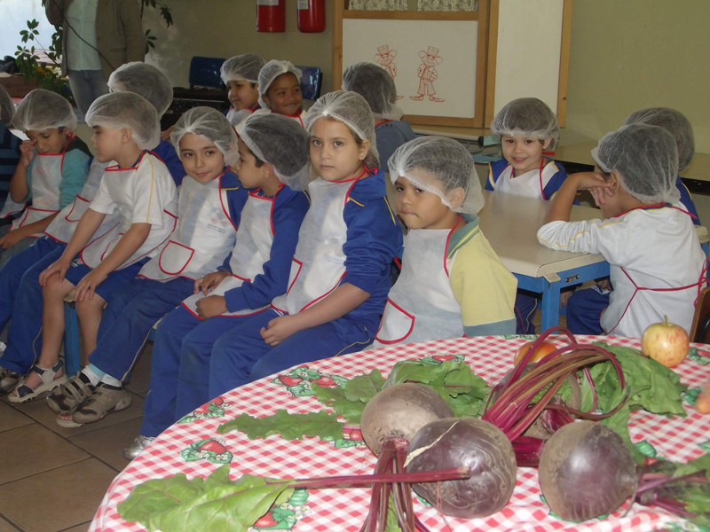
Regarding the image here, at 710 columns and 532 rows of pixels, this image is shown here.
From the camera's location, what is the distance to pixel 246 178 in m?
2.60

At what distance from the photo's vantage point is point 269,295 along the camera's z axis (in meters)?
2.48

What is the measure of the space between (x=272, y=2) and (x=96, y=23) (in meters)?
1.62

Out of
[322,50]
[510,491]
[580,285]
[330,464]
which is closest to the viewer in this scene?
[510,491]

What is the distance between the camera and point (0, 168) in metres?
3.63

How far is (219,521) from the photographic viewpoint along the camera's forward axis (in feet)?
2.86

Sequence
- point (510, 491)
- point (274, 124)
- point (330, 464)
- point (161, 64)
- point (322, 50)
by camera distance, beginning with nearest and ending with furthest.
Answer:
point (510, 491) < point (330, 464) < point (274, 124) < point (322, 50) < point (161, 64)

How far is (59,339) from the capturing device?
321 centimetres

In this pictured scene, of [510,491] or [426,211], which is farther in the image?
[426,211]

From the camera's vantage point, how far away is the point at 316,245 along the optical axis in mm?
2408

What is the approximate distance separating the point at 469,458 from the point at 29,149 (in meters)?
3.34

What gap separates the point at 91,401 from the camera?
2.92 metres

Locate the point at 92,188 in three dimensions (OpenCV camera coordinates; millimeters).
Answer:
(-1181, -350, 3324)

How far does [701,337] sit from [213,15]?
6637 millimetres

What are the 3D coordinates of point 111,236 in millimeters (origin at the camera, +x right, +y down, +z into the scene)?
(-1034, -126, 3135)

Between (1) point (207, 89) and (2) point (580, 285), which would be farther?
(1) point (207, 89)

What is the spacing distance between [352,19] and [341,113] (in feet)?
11.7

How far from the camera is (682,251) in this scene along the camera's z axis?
2.32 metres

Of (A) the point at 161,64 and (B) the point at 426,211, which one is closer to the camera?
(B) the point at 426,211

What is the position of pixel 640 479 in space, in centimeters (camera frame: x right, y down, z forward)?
(36, 27, 93)

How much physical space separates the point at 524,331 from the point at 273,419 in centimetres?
200

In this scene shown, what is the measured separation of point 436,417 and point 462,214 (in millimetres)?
1251

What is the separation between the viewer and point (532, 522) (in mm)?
957
